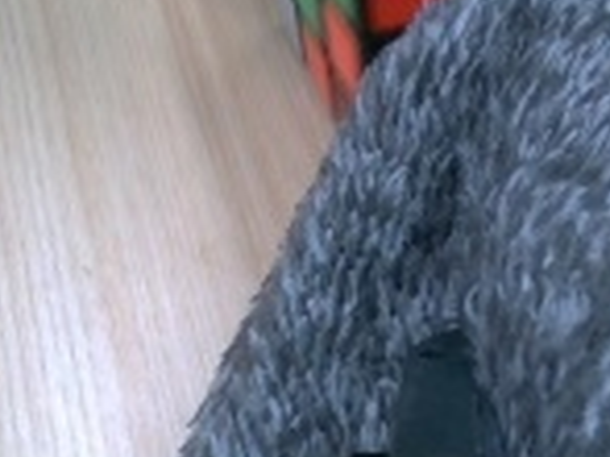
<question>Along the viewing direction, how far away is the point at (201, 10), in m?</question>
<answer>0.218 m from the camera.</answer>
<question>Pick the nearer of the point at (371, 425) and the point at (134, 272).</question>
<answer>The point at (371, 425), I think.</answer>
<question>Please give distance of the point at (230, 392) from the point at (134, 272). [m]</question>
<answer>0.077 m or so.</answer>
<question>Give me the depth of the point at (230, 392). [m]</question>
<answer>Roughly 0.102 m from the viewpoint.</answer>
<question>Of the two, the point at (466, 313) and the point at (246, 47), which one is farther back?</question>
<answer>That's the point at (246, 47).</answer>
